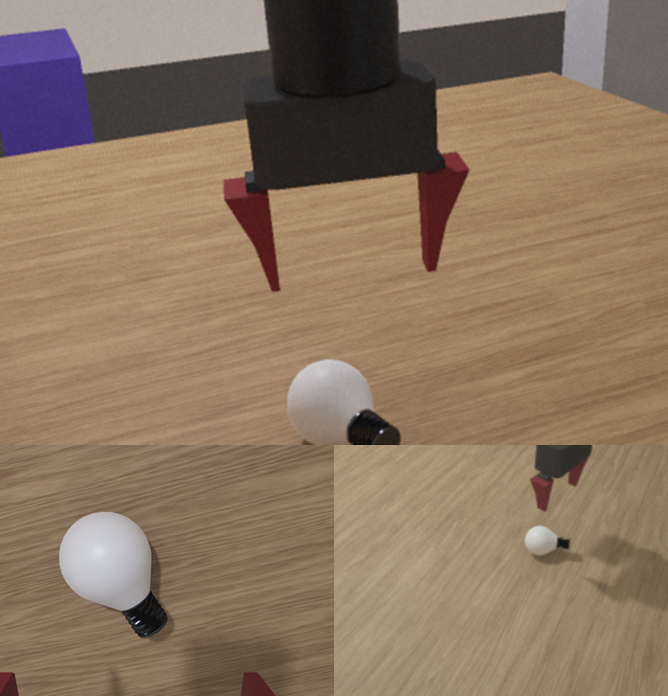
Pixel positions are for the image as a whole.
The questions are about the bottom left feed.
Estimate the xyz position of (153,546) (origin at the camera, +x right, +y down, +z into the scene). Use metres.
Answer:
(-0.010, -0.018, 0.271)

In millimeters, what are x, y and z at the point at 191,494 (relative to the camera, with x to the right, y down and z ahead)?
(17, -53, 258)

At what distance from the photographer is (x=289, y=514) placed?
0.268 m

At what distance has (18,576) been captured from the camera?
27.3 cm

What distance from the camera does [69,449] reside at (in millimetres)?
242

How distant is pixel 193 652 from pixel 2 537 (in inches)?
6.81

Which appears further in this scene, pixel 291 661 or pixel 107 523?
pixel 291 661

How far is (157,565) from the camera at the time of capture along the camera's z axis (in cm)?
27.7

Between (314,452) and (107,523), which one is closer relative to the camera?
(107,523)

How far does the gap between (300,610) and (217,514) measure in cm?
10.6

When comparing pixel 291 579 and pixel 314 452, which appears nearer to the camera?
pixel 314 452

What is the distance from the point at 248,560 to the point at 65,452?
0.150 meters

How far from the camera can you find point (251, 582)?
28.7cm

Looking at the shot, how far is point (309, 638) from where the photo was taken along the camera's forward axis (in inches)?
12.21

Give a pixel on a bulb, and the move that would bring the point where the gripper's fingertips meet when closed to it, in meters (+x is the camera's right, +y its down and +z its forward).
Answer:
(112, 568), offset (-0.016, -0.049, 0.062)

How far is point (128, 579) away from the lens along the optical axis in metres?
0.221

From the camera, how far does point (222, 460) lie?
0.251 meters

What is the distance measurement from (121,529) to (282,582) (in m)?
0.139
